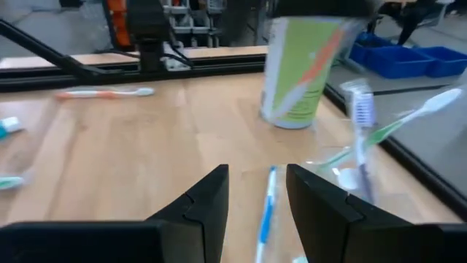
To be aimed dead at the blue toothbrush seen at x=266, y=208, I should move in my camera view down.
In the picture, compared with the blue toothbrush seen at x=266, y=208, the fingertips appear higher.
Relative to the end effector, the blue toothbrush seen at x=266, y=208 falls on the right.
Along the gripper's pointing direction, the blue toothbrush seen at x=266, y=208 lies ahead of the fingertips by 14.3 centimeters.
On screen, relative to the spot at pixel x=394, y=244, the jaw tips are higher.
